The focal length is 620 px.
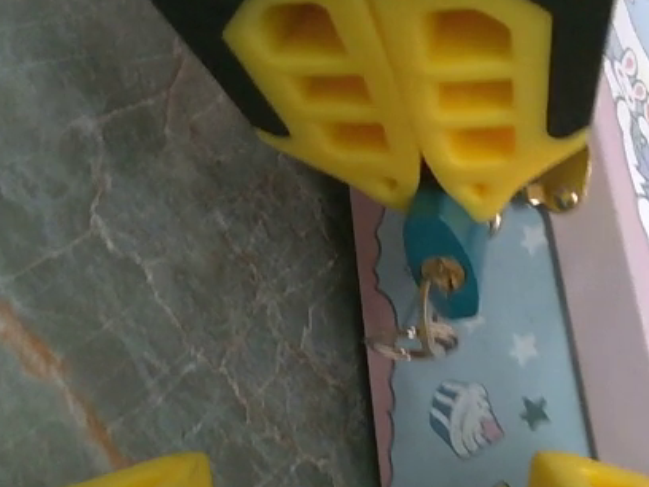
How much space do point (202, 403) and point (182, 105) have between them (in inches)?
3.12

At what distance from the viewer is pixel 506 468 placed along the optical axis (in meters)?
0.131

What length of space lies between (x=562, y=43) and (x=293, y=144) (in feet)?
0.155

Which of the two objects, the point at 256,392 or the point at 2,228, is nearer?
the point at 2,228

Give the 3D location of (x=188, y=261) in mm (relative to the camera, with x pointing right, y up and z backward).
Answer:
(-34, -5, -158)

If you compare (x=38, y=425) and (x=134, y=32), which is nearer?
(x=38, y=425)

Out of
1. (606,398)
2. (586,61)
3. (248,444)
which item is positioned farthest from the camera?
(248,444)

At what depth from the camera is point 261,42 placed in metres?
0.078

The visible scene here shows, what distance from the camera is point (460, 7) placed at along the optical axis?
0.065 metres

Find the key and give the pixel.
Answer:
(427,320)

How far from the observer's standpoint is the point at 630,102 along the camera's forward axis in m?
0.148

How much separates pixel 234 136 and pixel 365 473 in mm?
101

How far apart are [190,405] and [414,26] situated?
108 millimetres

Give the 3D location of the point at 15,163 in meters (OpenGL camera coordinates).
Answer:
(-0.067, 0.018, -0.141)

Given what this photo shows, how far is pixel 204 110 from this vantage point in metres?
0.176

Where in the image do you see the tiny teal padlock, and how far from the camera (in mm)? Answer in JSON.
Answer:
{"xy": [433, 237], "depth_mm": 108}

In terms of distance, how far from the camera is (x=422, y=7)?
0.218 feet

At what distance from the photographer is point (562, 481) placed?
7.8 cm

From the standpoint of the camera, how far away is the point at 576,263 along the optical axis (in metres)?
0.127
